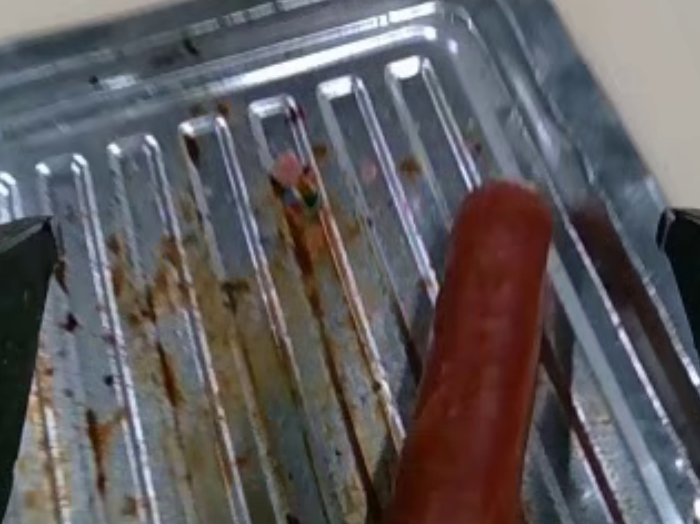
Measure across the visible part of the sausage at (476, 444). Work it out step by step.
Real span ≈ 1.7 cm
Edge pixels: (404, 437), (526, 450)
Span in the image = sqrt((526 - 404)^2 + (450 - 437)^2) = 123 px
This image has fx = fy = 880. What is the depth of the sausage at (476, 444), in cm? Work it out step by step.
Distance from the camera = focal length * real span / span in the image = 880 * 1.7 / 123 = 12.2 cm
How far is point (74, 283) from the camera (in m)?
0.153
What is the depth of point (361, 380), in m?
0.143
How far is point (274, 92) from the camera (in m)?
0.170
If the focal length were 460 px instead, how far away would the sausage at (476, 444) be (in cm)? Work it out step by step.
Distance from the camera = focal length * real span / span in the image = 460 * 1.7 / 123 = 6.4 cm
